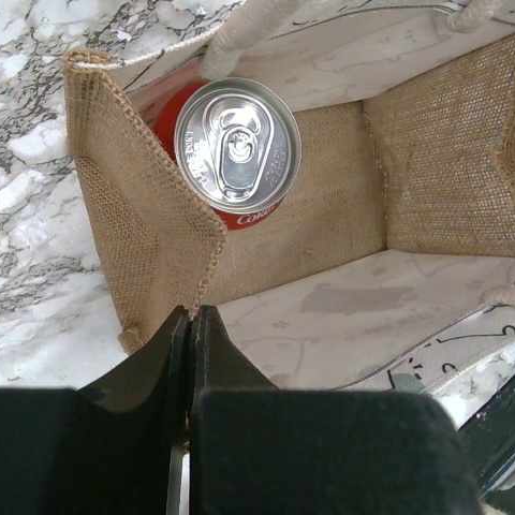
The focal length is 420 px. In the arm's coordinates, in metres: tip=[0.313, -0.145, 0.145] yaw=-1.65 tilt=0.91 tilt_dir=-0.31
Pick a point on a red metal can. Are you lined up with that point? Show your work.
Red metal can: pixel (233, 142)
Where the gripper would land, going straight down: (144, 291)
Offset right in the picture: about 0.020 m
Offset up in the picture: about 0.066 m
Picture right, in the arm's axes = (cos(yaw), sin(yaw)) = (cos(-1.65), sin(-1.65)) = (-0.079, -0.997)
Picture up, in the arm's axes = (-sin(yaw), cos(yaw)) = (0.997, -0.079)
Move = offset right * picture right + offset up * picture up = 0.020 * (-0.079, -0.997) + 0.066 * (0.997, -0.079) = (0.064, -0.025) m
Target = tip + move = (0.313, -0.145) + (0.064, -0.025) = (0.377, -0.170) m
Distance to move = sqrt(0.064^2 + (-0.025)^2) = 0.069 m
Lined up (within 0.02 m)? 0.069 >= 0.02, so no
